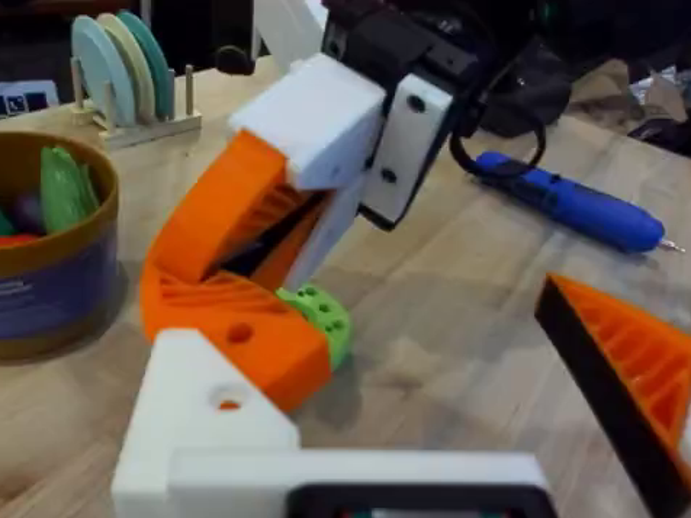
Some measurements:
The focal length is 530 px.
**Question:** Is the blue screwdriver at (578, 200) set back farther from the camera than the white holder at (201, 424)?
[A] No
[B] Yes
**Answer:** B

**Question:** how much deeper in the frame is the plate rack at (128, 70) than point (579, 431)
[A] 0.069 m
[B] 0.148 m
[C] 0.015 m
[D] 0.032 m
**Answer:** B

**Question:** Is point (381, 421) nearer than 0.8 m to the camera or not?
[A] Yes
[B] No
**Answer:** A

